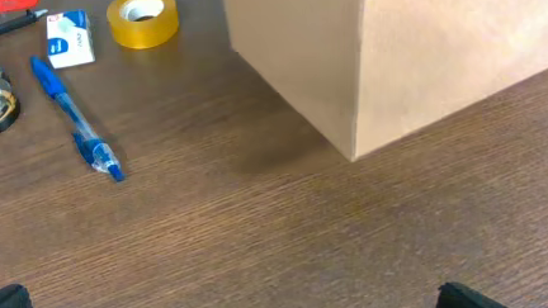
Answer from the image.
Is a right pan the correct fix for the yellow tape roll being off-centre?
no
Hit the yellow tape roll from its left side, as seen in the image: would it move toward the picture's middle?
yes
